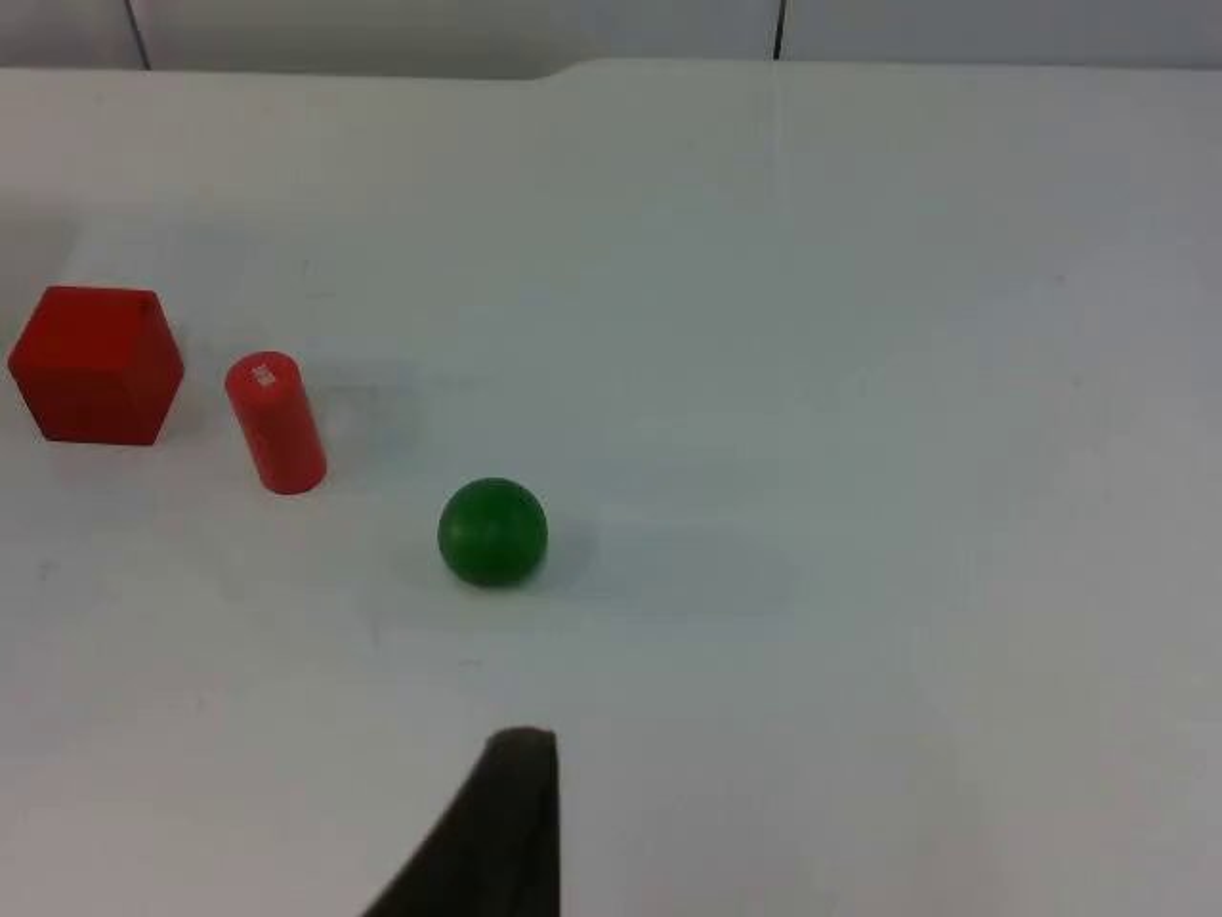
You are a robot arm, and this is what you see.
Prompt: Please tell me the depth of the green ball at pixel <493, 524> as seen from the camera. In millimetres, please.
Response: Around 450 mm.

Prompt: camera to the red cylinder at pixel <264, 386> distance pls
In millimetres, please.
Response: The depth is 462 mm.

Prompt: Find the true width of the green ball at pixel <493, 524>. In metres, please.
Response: About 0.04 m, judging by the image.

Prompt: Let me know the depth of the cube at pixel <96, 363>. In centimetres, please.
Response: Roughly 48 cm.

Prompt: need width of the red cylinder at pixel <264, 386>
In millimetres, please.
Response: I'd put it at 27 mm.

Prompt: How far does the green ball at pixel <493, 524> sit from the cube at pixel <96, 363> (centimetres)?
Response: Straight line: 18 cm.

